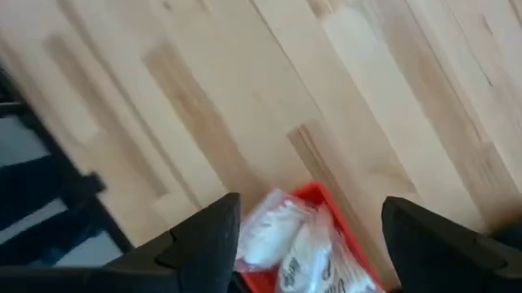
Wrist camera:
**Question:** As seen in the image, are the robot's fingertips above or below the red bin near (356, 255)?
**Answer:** above

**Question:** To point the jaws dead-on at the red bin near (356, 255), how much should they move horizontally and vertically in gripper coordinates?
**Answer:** 5.9 cm to the right, 13.7 cm down

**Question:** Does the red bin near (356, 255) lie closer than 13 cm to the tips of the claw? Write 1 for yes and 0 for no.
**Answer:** 0

